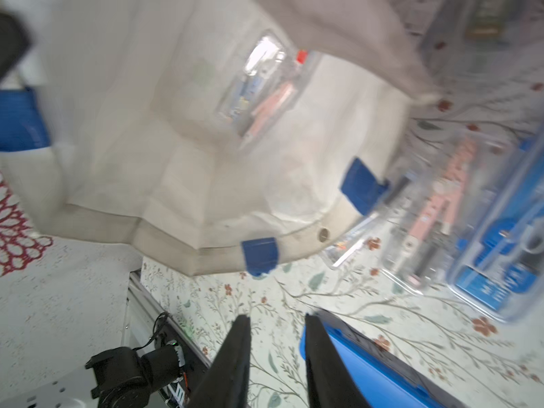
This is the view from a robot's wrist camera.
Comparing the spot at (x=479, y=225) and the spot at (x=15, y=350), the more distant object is the spot at (x=15, y=350).
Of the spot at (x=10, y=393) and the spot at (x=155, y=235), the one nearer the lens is the spot at (x=155, y=235).
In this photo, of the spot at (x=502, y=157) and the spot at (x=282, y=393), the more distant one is the spot at (x=282, y=393).
